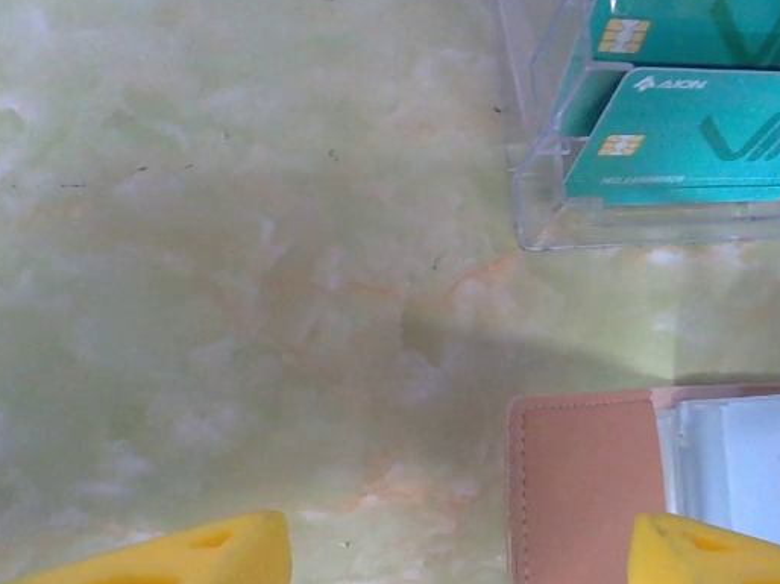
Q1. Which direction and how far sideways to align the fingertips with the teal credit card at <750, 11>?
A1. right by 2.7 inches

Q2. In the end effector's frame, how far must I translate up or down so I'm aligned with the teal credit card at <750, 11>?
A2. up by 2.7 inches

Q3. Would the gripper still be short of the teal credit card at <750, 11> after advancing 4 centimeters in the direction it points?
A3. yes

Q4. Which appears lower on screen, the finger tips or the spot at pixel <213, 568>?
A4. the spot at pixel <213, 568>

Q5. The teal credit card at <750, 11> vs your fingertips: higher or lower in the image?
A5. higher

